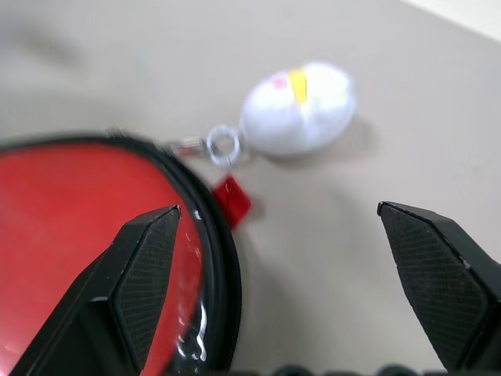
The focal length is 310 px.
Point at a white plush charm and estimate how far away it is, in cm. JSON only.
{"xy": [296, 111], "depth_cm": 16.1}
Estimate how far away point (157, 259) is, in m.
0.08
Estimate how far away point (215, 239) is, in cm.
14.5
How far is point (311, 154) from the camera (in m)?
0.18
